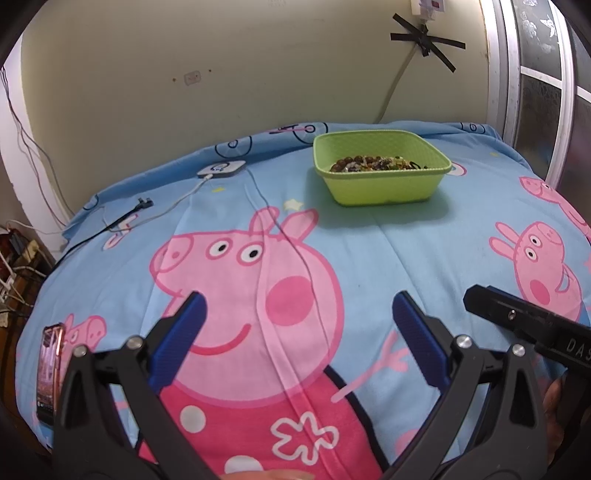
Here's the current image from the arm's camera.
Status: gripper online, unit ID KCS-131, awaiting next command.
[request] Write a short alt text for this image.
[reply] Gripper facing a bed with a cartoon-pig cover
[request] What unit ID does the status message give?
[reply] KCS-131
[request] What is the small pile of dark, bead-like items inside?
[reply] A green plastic basket
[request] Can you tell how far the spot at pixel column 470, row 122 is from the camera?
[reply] 41.1 cm
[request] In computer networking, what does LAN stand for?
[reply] Local area network
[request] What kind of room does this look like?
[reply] A bedroom
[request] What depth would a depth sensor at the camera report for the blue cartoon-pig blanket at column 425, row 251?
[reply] 19.7 cm
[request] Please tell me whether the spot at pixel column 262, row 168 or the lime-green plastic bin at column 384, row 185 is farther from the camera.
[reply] the spot at pixel column 262, row 168
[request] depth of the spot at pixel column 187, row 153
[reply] 42.8 cm
